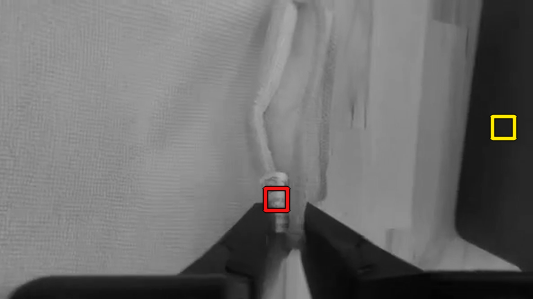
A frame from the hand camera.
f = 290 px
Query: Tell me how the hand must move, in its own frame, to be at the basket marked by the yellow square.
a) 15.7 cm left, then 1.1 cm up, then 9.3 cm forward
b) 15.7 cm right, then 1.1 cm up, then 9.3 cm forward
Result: b
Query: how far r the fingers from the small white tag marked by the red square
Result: 0.8 cm
